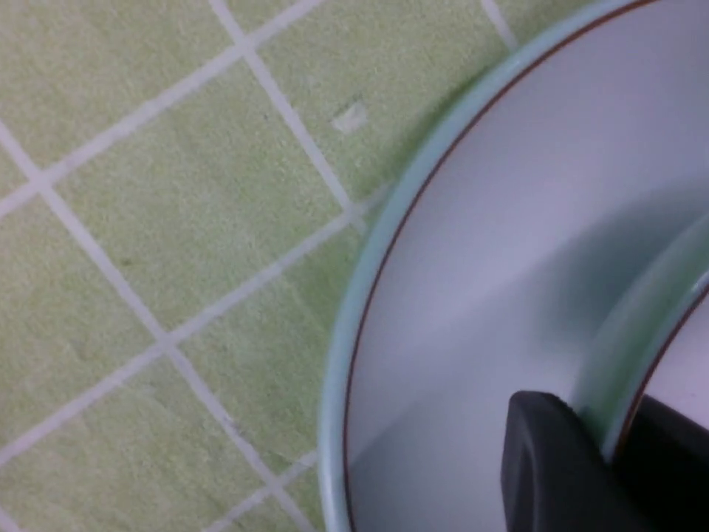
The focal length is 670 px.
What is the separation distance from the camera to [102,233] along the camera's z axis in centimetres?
11.8

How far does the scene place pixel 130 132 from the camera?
117mm

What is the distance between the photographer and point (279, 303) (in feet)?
0.424

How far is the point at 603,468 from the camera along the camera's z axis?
3.71 inches

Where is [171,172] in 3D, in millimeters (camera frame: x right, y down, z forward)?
(-33, -17, 120)

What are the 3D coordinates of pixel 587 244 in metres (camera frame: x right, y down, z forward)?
(0.047, -0.004, 0.137)

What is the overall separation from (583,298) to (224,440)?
78mm

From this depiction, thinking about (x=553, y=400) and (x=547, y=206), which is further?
(x=547, y=206)

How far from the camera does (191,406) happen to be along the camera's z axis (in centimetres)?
12.7

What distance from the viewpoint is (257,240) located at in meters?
0.126

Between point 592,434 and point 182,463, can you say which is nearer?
point 592,434

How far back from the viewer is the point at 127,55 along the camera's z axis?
115 millimetres

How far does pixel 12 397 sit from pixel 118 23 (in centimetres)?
6.9

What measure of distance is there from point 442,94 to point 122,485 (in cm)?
9.8

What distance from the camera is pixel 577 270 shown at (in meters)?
0.137

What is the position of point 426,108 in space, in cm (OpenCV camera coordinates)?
(1.4, -3.1, 13.2)

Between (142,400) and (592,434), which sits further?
(142,400)

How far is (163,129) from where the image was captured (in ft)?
0.390

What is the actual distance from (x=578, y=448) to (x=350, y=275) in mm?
50

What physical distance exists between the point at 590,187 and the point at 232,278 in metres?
0.072

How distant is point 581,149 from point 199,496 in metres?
0.101
